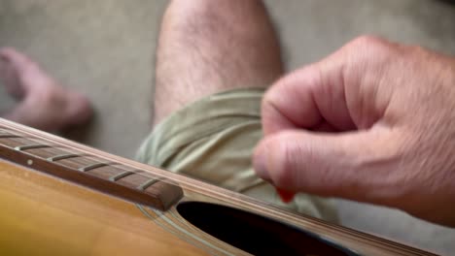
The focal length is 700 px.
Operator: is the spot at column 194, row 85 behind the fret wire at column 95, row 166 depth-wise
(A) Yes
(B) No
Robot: (A) Yes
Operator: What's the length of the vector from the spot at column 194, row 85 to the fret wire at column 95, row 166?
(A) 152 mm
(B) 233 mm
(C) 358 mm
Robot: (B) 233 mm
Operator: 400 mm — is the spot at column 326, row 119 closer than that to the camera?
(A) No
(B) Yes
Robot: (A) No
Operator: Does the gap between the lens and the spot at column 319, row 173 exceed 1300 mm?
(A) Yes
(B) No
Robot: (B) No
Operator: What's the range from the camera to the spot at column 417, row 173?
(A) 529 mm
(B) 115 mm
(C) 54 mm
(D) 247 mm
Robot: (A) 529 mm
